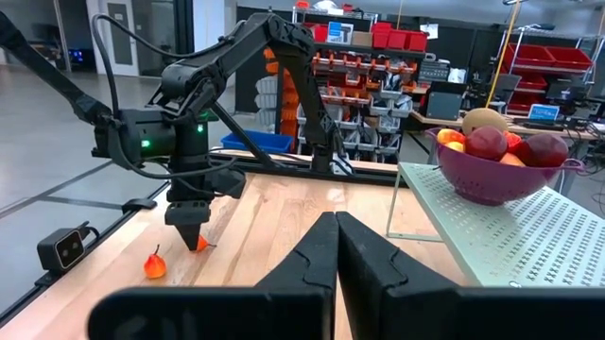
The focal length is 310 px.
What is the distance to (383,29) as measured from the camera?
7.668 ft

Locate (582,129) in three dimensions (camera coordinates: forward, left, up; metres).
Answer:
(2.364, -2.171, 0.326)

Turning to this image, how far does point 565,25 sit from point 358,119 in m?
4.546

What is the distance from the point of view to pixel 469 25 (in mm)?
4730

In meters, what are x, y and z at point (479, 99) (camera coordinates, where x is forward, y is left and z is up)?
(3.243, -1.868, 0.770)

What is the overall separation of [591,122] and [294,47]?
3.088 metres

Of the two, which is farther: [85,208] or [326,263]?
[85,208]

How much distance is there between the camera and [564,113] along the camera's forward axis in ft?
8.719

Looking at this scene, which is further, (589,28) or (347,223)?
(589,28)

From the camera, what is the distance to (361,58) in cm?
246.6

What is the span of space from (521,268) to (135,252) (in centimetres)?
52.2

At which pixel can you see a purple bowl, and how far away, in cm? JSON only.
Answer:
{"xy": [492, 179], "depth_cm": 36.4}

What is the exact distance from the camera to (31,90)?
531.4 cm

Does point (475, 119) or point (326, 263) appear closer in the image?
point (326, 263)

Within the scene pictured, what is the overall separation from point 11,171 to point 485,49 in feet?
20.292

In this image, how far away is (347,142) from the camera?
2.654 metres

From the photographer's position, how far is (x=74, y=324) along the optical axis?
1.189 ft

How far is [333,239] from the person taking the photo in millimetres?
81
